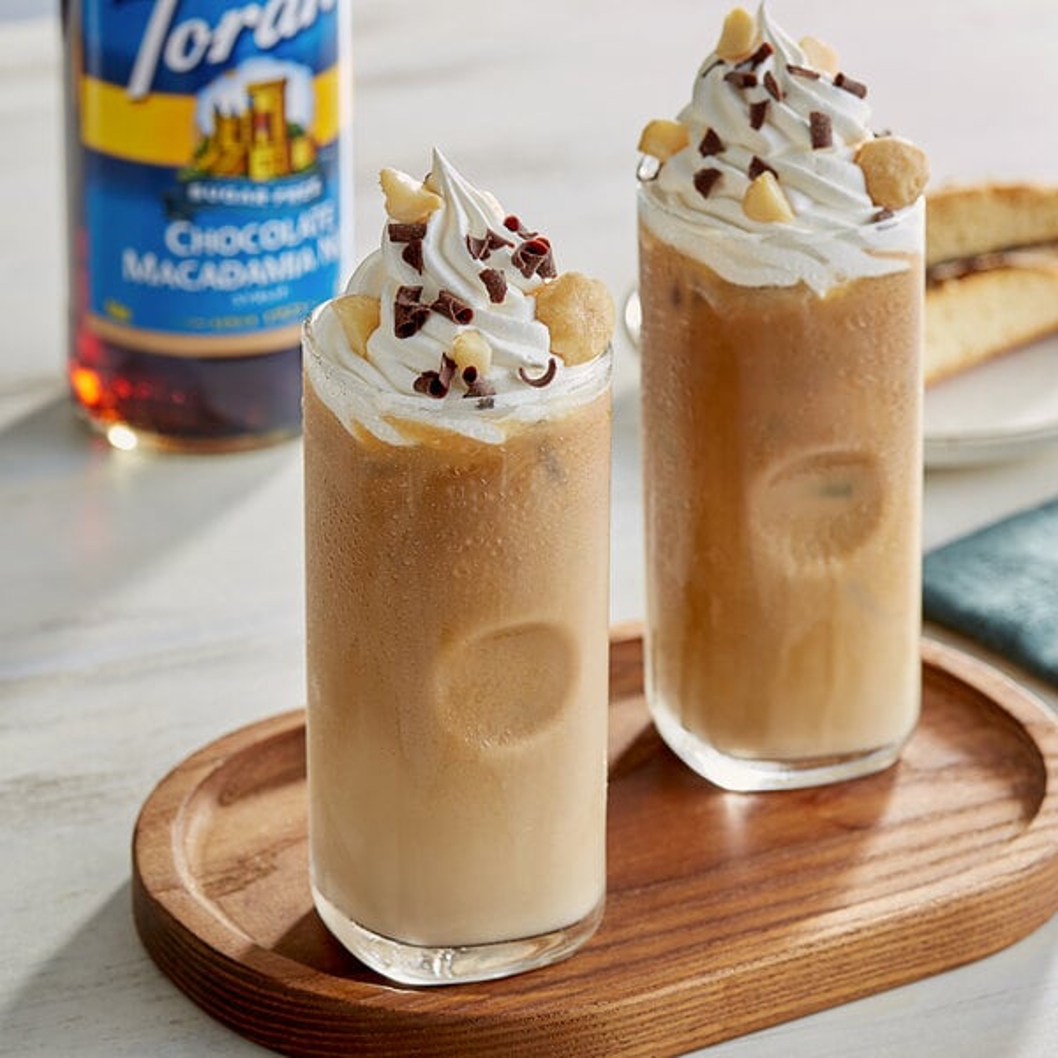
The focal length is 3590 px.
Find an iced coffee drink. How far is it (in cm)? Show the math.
Location: (461, 593)
Endpoints: (454, 170), (454, 981)
Span in the image = 981 − 170 = 811 px
True span ≈ 17.7 cm
Distance = focal length × true span / span in the image = 3590 × 17.7 / 811 = 78.4 cm
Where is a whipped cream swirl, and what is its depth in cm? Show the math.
Location: (425, 348)
Endpoints: (362, 425), (531, 235)
Span in the image = √((531 − 362)² + (425 − 235)²) = 254 px
True span ≈ 5.4 cm
Distance = focal length × true span / span in the image = 3590 × 5.4 / 254 = 76.3 cm
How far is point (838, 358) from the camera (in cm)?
85.4
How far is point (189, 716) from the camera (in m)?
0.952
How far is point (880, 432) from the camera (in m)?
0.869
